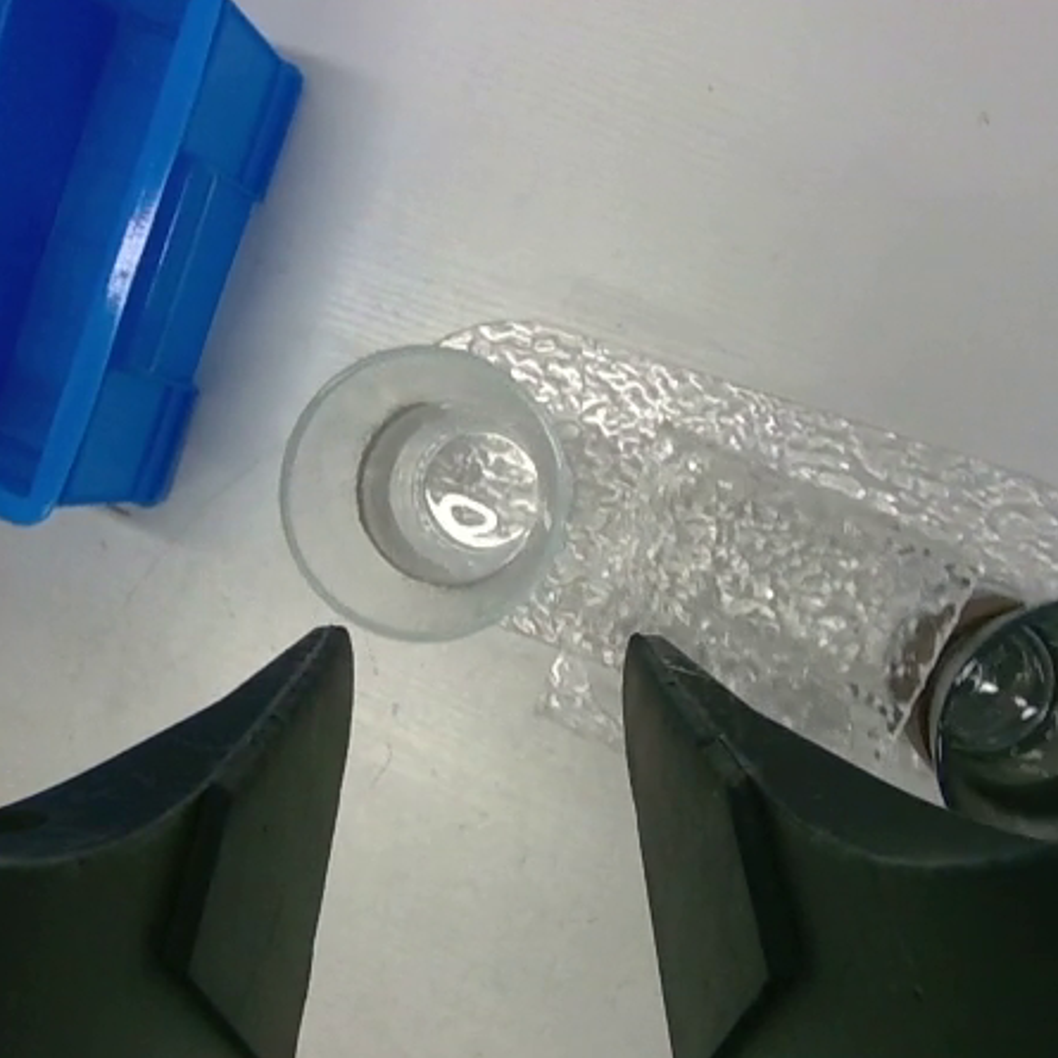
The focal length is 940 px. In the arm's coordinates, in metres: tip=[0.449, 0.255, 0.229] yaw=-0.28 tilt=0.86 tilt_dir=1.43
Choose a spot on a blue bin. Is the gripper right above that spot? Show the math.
Blue bin: at (13, 172)
Where the gripper would land: (583, 572)
Error right in the image ≈ -0.219 m
Error up in the image ≈ 0.156 m
Image right, in the arm's axes = (cos(yaw), sin(yaw)) = (cos(-0.28), sin(-0.28)) = (0.961, -0.276)
Image up, in the arm's axes = (-sin(yaw), cos(yaw)) = (0.276, 0.961)
Move = error right · image right + error up · image up = -0.219 · (0.961, -0.276) + 0.156 · (0.276, 0.961) = (-0.167, 0.210) m
Target = tip + move = (0.449, 0.255) + (-0.167, 0.210) = (0.282, 0.465) m
Distance to move = √((-0.167)² + 0.210²) = 0.268 m
Lined up (within 0.02 m)? 0.268 ≥ 0.02, so no
